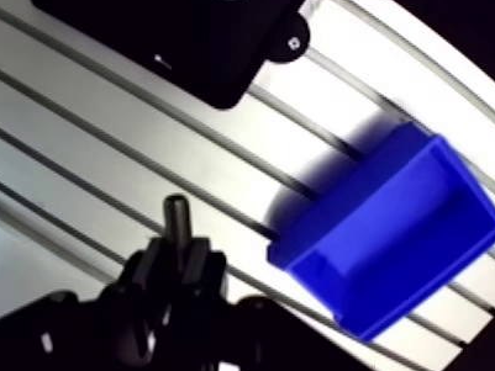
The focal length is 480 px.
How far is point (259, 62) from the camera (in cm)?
34.3
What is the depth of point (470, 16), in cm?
108.3
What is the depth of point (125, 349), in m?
0.121
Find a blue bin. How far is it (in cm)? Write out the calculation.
Pixel: (400, 229)
Endpoints: (338, 178), (435, 290)
Size in the image = √((435 − 338)² + (290 − 178)²) = 148 px
Physical size ≈ 12.1 cm
Depth = focal length × physical size ÷ size in the image = 480 × 12.1 ÷ 148 = 39.2 cm
